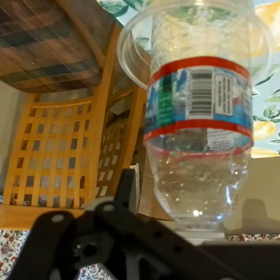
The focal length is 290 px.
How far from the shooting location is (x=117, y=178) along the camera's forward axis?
41.57 inches

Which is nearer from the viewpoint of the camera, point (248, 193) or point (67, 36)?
point (67, 36)

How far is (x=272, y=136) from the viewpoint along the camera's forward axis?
1.666 feet

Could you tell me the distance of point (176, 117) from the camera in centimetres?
15.2

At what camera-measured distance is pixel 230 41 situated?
16.6 centimetres

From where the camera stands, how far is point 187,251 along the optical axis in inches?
3.23

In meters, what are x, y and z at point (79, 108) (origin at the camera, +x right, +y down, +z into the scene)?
(-0.217, -0.114, 1.045)

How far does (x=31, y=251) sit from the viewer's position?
0.301 feet

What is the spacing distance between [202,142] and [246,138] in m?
0.028

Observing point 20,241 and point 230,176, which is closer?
point 230,176

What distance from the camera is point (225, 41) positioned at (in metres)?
0.165

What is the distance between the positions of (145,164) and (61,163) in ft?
1.183

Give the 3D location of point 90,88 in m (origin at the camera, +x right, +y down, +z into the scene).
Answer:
(-0.176, -0.184, 1.029)

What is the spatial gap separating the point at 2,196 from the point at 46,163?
23.8 cm

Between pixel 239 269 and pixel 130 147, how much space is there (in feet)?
3.378

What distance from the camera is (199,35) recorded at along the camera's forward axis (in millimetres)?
166

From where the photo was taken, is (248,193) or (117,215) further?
(248,193)

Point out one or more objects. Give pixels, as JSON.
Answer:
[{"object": "water bottle", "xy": [199, 144]}, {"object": "clear cup", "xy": [129, 58]}]
